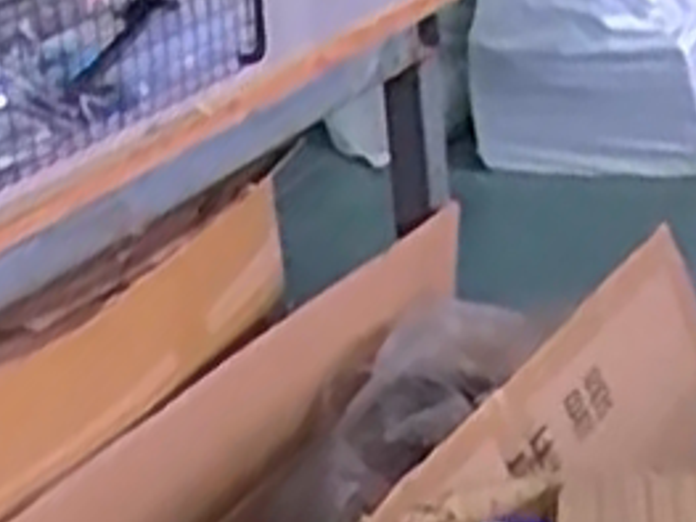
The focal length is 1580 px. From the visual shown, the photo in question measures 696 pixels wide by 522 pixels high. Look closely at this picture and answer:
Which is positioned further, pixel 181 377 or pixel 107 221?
pixel 181 377

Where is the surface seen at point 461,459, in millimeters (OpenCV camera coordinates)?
(70, 123, 970)

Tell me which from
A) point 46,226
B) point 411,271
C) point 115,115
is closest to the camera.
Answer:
point 115,115

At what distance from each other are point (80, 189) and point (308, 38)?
242mm

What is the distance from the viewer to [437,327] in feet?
4.175

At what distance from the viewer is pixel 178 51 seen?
2.697 feet

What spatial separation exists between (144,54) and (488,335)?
1.714 feet

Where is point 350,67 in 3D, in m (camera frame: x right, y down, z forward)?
(0.002, -0.148, 1.222)

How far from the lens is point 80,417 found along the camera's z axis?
1.129 m

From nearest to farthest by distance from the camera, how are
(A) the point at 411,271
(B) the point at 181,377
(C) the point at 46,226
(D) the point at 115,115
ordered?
(D) the point at 115,115
(C) the point at 46,226
(B) the point at 181,377
(A) the point at 411,271

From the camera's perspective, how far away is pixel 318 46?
1.124 m

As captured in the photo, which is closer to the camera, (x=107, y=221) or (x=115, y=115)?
(x=115, y=115)

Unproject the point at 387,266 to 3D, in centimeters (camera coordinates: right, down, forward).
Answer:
(3.4, 0.5, 134.4)

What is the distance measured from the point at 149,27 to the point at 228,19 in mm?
42

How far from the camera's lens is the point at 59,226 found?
0.954 m

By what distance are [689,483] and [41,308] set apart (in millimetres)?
424

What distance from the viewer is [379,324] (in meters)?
1.329

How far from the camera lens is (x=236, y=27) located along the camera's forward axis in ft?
2.775

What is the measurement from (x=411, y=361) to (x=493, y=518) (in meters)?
0.470

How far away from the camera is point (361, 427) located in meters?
1.202

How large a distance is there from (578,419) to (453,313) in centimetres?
18.7

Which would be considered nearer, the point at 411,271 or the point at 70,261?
the point at 70,261

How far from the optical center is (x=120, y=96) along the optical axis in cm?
78.2
